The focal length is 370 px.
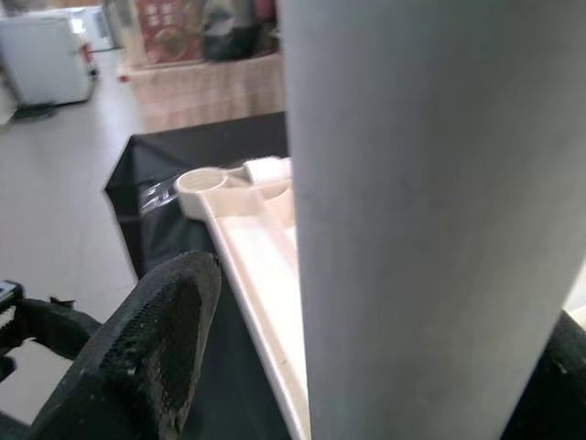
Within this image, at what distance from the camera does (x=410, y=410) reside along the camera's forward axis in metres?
0.062

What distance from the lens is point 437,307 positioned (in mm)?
60

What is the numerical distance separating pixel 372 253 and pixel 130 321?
0.146 ft

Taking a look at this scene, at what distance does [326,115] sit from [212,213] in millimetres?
293

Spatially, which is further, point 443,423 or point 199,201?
point 199,201

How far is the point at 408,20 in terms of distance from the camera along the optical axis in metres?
0.051

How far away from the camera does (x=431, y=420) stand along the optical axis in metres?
0.062

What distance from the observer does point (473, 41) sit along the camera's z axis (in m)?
0.052

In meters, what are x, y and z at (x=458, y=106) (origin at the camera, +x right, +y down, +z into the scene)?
(0.024, -0.016, 0.054)

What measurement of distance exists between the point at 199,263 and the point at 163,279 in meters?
0.011

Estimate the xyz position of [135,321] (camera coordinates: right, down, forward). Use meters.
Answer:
(-0.029, 0.019, 0.066)

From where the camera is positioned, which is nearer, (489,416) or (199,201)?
(489,416)

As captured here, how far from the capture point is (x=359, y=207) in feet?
0.200

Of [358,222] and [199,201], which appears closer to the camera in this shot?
[358,222]

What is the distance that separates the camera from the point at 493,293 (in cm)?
5.9

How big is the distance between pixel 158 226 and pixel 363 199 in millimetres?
346

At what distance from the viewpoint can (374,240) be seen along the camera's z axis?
2.42 inches

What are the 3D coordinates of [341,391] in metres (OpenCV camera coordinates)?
(0.008, 0.033, 0.068)

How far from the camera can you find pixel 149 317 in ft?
0.221
